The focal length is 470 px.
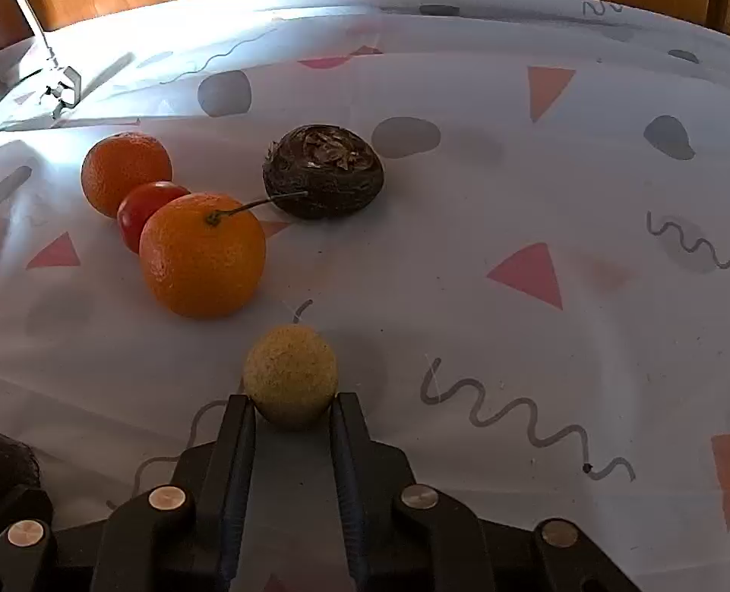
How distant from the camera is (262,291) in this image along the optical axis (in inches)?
5.98

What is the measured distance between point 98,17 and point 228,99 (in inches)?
9.28

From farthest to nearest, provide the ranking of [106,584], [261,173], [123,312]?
[261,173], [123,312], [106,584]

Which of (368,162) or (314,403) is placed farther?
(368,162)

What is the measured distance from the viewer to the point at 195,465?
8.8 centimetres

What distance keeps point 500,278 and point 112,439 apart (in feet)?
0.43

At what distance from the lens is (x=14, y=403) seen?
0.398 ft

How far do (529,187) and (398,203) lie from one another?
0.05m

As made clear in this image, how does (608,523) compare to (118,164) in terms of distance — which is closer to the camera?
(608,523)

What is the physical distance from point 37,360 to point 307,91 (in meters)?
0.17

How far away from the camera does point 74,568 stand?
0.186 ft

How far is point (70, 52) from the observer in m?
0.32

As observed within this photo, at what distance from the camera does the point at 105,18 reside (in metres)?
0.31

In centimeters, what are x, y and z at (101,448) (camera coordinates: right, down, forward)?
(-7.5, 4.5, 11.5)

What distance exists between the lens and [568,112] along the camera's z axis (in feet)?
0.64

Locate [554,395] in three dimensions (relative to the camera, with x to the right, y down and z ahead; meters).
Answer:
(0.054, 0.028, 0.123)

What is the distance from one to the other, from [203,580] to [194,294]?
88 mm

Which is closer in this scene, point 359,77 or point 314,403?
point 314,403

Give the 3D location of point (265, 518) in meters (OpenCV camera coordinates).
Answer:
(-0.023, 0.056, 0.105)

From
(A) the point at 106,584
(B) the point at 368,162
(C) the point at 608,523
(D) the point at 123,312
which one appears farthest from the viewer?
(B) the point at 368,162

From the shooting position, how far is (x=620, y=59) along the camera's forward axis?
0.24 meters

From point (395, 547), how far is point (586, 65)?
0.22 m

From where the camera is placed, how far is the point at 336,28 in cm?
27.8
